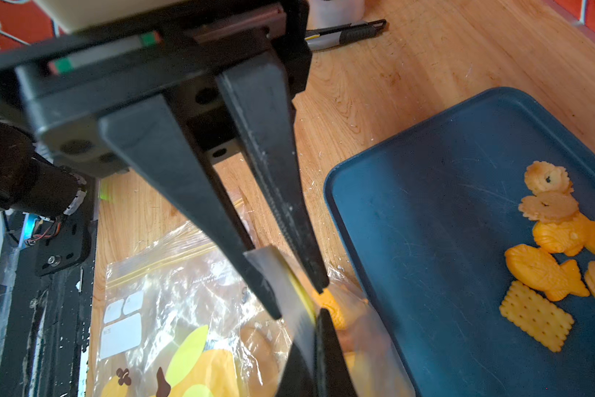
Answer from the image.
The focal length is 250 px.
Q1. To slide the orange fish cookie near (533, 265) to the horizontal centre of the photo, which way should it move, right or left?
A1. Left

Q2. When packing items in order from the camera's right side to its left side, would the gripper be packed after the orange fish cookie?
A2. Yes

